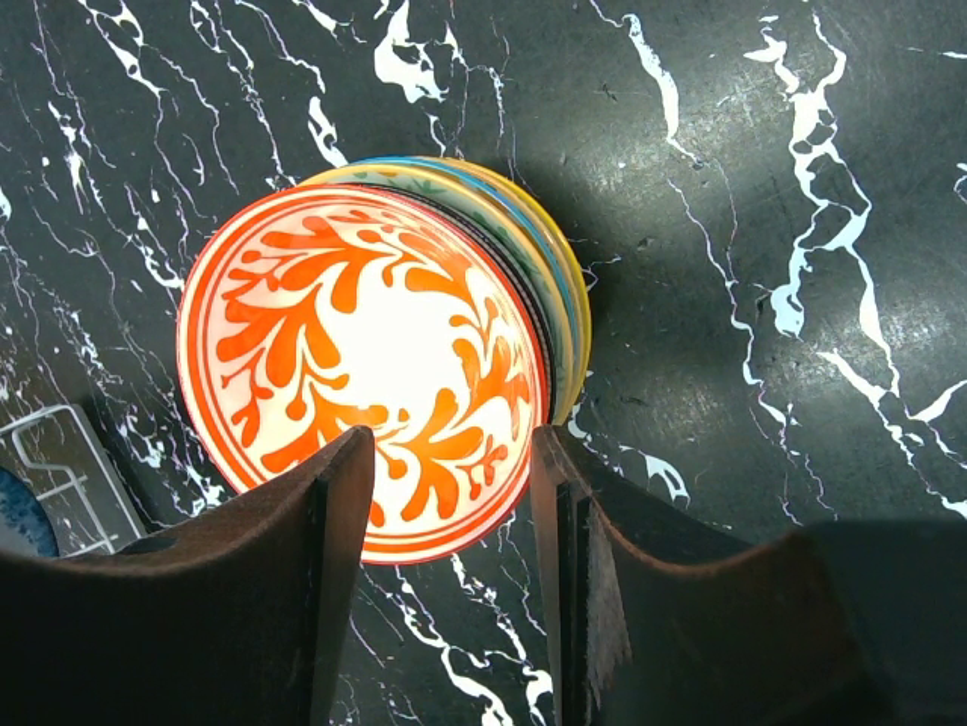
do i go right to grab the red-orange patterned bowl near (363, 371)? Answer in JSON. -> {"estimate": false}
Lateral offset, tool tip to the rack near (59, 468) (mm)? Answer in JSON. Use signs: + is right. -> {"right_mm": -284}
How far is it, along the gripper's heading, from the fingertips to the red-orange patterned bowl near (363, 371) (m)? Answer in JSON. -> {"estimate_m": 0.055}
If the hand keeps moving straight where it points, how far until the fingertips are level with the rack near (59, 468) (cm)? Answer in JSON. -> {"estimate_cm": 12.9}
